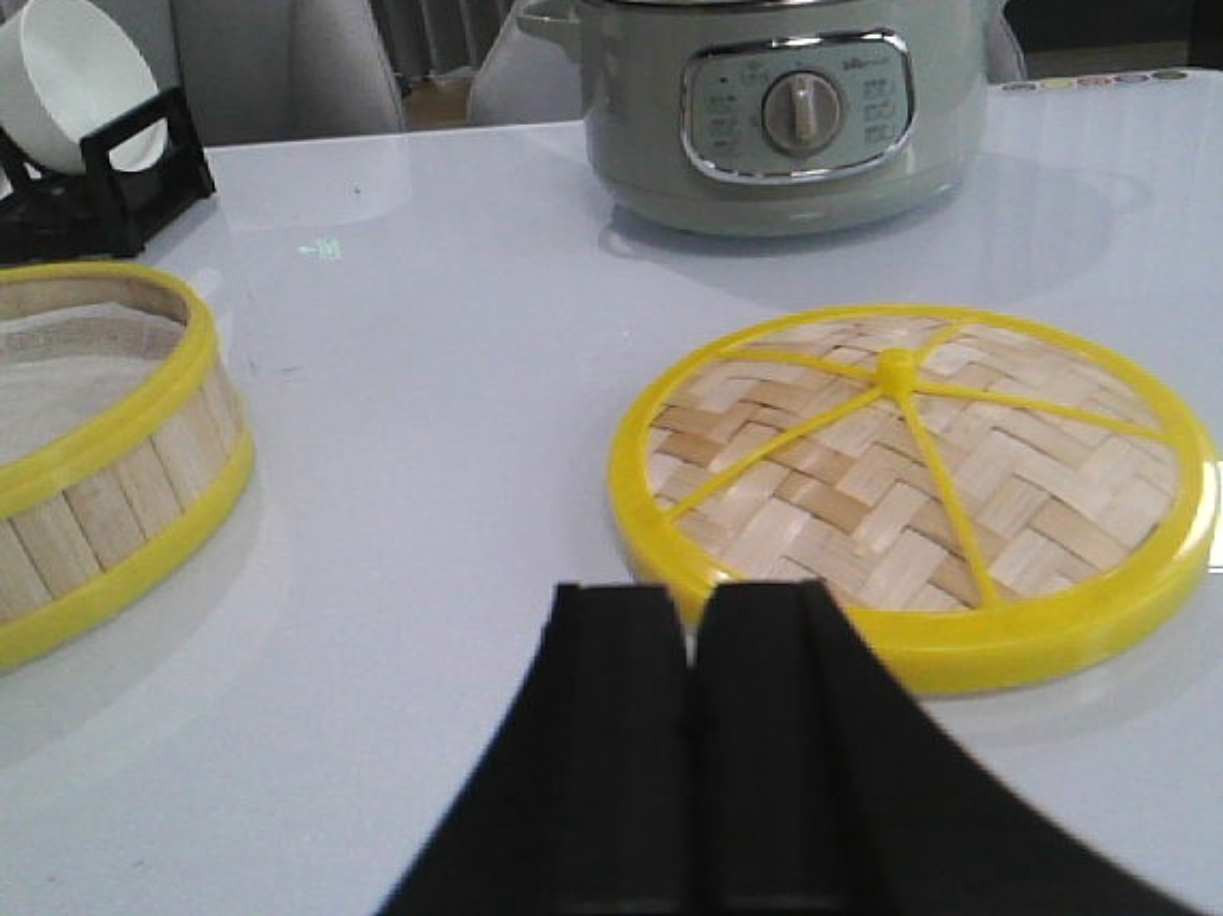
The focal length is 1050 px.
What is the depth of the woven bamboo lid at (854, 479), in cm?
37.0
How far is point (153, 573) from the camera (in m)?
0.390
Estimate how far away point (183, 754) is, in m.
0.324
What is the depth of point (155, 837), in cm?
29.9
